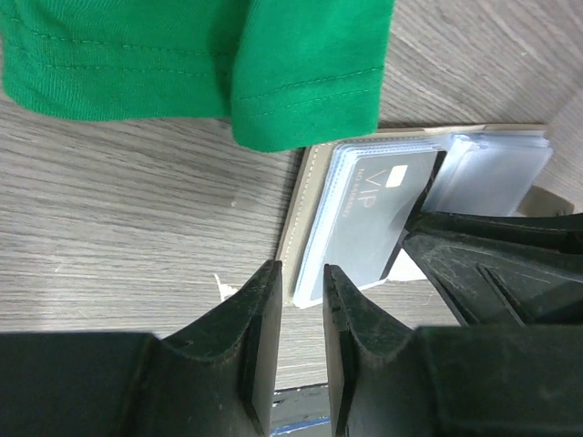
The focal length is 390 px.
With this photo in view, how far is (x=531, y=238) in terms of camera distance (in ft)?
0.610

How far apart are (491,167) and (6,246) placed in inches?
8.30

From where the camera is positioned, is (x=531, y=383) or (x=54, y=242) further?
(x=54, y=242)

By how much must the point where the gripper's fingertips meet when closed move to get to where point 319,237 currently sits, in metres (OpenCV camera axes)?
(0.009, -0.010, 0.029)

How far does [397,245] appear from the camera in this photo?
21.0 centimetres

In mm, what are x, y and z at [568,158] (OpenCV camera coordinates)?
(184, -40, 251)

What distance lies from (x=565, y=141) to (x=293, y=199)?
0.187m

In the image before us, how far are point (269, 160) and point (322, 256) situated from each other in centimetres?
5.8

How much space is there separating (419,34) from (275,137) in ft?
0.225

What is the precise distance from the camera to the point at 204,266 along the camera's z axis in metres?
0.175

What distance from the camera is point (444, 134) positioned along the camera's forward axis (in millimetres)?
182

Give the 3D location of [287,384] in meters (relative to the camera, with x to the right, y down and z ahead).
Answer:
(-0.003, 0.123, 0.291)

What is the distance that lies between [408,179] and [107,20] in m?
0.135

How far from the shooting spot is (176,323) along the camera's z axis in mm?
192

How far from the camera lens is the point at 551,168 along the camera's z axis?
251 millimetres

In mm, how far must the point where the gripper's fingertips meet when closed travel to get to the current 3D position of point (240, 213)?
35

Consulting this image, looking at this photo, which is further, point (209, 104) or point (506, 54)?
point (506, 54)

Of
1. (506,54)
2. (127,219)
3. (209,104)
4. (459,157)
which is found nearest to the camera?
(209,104)

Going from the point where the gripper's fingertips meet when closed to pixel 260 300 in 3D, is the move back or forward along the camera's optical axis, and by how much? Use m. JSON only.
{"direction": "back", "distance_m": 0.049}

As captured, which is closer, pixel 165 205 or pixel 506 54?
pixel 165 205

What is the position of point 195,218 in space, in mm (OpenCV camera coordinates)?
(-37, 0, 156)

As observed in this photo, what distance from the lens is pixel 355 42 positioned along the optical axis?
0.127m

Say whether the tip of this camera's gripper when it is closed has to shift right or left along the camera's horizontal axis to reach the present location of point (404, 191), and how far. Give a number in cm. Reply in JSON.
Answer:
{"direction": "right", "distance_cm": 5.0}

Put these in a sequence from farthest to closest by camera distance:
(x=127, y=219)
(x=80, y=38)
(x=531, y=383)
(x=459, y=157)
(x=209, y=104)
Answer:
(x=459, y=157) > (x=127, y=219) > (x=209, y=104) > (x=80, y=38) > (x=531, y=383)

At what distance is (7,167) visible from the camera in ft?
0.380

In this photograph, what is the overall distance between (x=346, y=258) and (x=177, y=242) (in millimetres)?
83

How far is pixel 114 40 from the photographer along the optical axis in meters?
0.097
